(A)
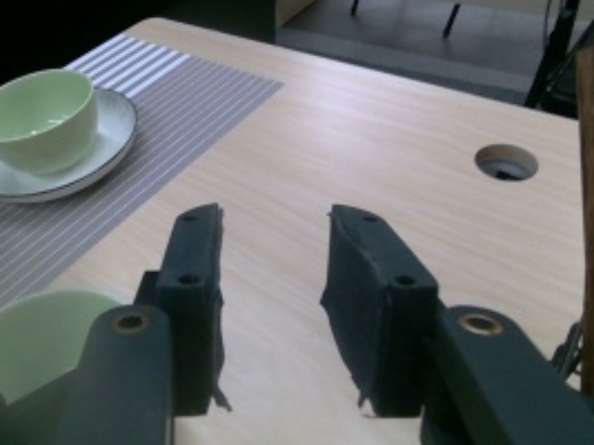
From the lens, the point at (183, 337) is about 7 centimeters away.
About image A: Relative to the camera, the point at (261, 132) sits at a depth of 50 centimeters.
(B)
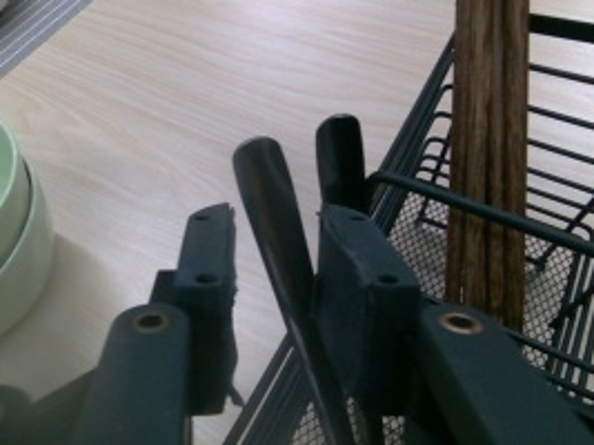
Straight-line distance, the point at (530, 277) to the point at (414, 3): 24 centimeters.
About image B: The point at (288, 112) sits 33 centimeters from the camera.
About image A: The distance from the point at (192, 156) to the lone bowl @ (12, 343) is 26 centimeters.
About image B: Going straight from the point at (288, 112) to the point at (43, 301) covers 19 centimeters.
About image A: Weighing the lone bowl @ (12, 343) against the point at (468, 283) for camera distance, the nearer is the lone bowl @ (12, 343).
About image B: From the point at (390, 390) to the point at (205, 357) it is 3 centimeters.
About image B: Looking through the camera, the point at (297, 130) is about 32 centimeters away.
